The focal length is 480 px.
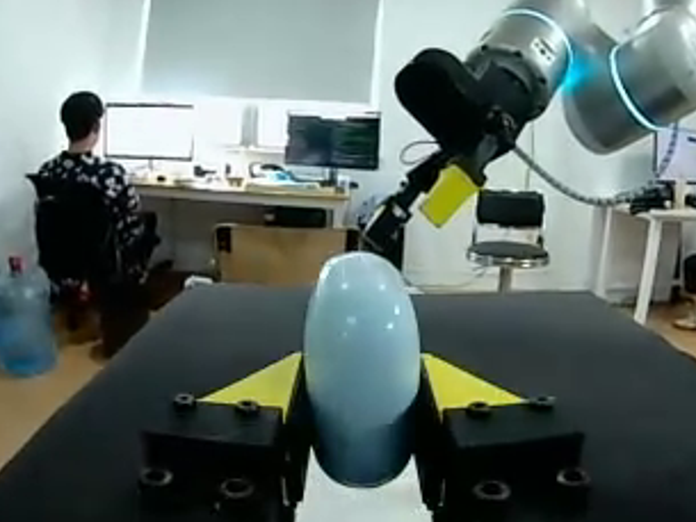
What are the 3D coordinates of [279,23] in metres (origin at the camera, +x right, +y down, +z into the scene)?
(-0.422, -1.405, 2.605)

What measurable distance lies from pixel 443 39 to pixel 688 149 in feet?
5.618

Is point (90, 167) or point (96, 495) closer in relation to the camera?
point (96, 495)

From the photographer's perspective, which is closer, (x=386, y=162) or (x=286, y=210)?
(x=286, y=210)

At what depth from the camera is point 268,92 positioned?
268.7cm

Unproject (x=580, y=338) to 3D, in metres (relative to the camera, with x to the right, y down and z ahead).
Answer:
(0.298, 0.110, 0.570)

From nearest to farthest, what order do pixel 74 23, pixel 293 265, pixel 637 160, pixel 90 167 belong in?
1. pixel 293 265
2. pixel 90 167
3. pixel 74 23
4. pixel 637 160

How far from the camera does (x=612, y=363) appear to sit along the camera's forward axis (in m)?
0.493

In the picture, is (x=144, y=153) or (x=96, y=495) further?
(x=144, y=153)

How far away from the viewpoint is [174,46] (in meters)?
2.620

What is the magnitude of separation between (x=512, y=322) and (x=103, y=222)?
1797 mm

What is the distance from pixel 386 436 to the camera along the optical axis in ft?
0.335

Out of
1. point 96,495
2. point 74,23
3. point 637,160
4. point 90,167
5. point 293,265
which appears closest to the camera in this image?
point 96,495

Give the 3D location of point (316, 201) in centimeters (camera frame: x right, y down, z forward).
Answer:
(-14.9, -27.5, 222.6)

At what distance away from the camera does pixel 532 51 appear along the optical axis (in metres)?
0.396

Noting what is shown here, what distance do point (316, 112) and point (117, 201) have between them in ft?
4.276

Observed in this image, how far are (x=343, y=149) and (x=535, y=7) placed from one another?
2.226m

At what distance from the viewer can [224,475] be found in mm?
76

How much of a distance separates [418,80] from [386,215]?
0.120m

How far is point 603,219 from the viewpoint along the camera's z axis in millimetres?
2588

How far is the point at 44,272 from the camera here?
5.770ft

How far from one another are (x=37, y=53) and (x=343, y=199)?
1.834 meters

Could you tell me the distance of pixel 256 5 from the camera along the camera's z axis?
2579 mm
